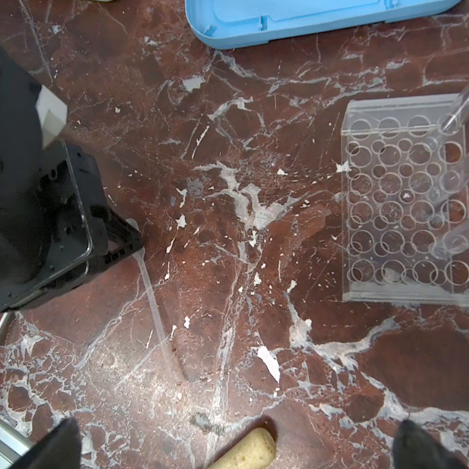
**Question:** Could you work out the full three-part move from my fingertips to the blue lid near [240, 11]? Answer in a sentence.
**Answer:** It's 11 mm right, 147 mm up and 287 mm forward.

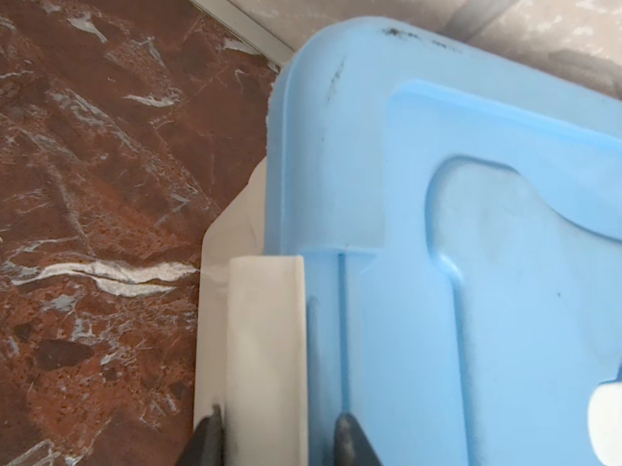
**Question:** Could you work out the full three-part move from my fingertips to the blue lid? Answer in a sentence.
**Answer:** It's 93 mm right, 11 mm up and 60 mm forward.

